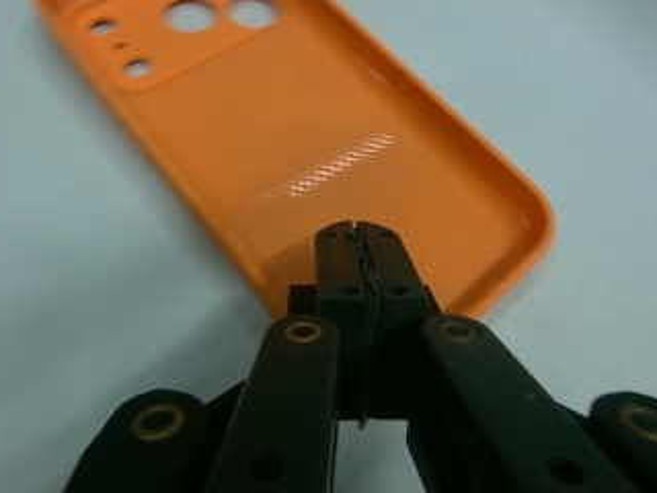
1. Could you tell me how far apart the surface at (354, 200) and the surface at (580, 44) really are? Round it.
Around 11 cm
2. What's the camera's distance to the surface at (62, 138)? Round it.
Around 12 cm
3. Checking: how far is the surface at (354, 200) from my camera right now? Round it.
Around 11 cm
4. Depth comparison between the surface at (214, 161) and the surface at (462, 21): which is farther?
The surface at (462, 21)
5. Give me the range from the camera to the surface at (580, 44). Round it.
Around 16 cm
6. What's farther from the viewpoint: the surface at (290, 459) or the surface at (42, 144)?
The surface at (42, 144)
7. Quick check: how far is the surface at (62, 138) from the surface at (214, 161)? Round it.
Around 4 cm
8. The surface at (42, 144) from the surface at (290, 459), distance? Round it.
Around 11 cm
